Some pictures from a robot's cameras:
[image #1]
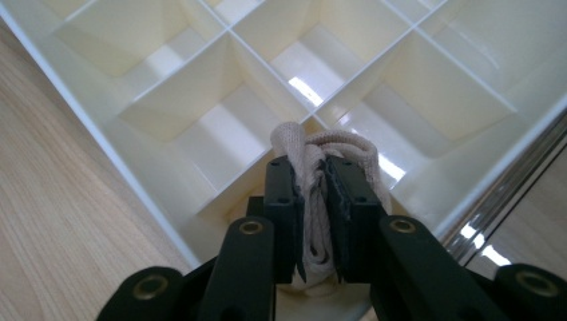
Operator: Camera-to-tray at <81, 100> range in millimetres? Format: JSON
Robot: {"estimate_mm": 100}
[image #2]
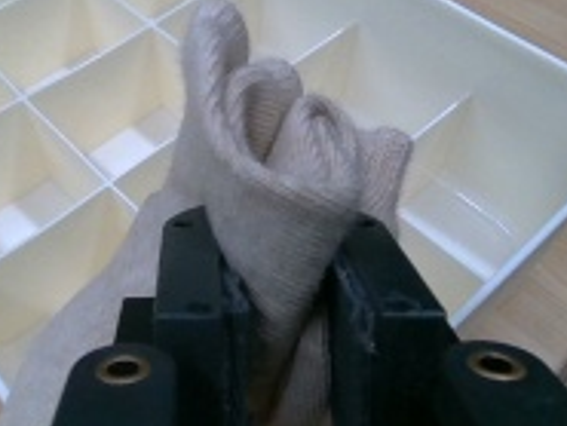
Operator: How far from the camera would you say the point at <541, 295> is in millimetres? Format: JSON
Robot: {"estimate_mm": 268}
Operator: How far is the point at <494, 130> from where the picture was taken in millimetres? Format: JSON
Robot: {"estimate_mm": 262}
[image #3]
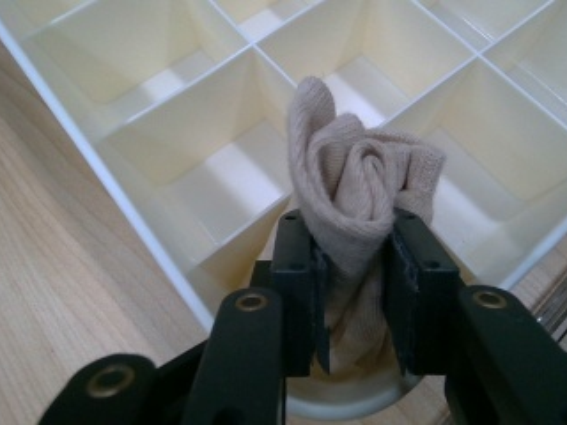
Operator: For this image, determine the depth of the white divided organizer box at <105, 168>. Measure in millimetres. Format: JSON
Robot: {"estimate_mm": 100}
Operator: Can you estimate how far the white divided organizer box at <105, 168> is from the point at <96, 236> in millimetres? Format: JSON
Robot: {"estimate_mm": 89}
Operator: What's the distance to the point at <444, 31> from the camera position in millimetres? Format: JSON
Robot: {"estimate_mm": 146}
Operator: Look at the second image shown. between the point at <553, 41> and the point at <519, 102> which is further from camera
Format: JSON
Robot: {"estimate": "point at <553, 41>"}
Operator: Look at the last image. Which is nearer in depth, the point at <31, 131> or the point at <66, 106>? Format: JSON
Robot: {"estimate": "point at <66, 106>"}
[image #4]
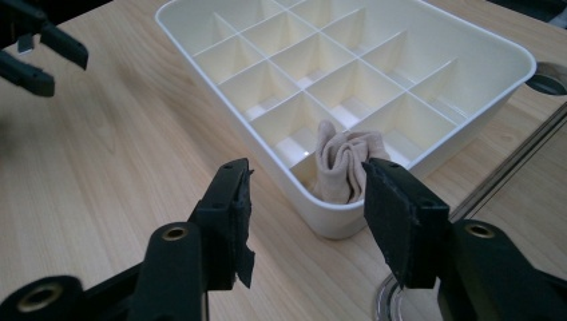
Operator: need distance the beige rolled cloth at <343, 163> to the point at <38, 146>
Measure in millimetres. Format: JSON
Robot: {"estimate_mm": 339}
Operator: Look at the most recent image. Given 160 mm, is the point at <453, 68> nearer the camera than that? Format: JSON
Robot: {"estimate": false}
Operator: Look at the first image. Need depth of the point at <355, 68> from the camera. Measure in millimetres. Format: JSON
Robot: {"estimate_mm": 179}
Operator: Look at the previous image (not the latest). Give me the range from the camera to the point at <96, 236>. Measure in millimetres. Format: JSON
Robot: {"estimate_mm": 177}
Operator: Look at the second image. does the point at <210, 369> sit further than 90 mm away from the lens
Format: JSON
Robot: {"estimate": false}
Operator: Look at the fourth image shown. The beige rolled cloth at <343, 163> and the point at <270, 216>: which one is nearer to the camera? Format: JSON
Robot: {"estimate": "beige rolled cloth at <343, 163>"}
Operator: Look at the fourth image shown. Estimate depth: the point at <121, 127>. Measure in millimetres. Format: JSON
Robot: {"estimate_mm": 322}
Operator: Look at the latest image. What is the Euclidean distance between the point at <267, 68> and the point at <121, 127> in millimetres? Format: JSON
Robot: {"estimate_mm": 177}
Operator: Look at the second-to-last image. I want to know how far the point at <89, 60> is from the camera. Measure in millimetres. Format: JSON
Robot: {"estimate_mm": 174}
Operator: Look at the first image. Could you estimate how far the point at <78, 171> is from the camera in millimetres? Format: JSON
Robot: {"estimate_mm": 173}
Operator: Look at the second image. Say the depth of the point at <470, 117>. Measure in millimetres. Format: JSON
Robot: {"estimate_mm": 267}
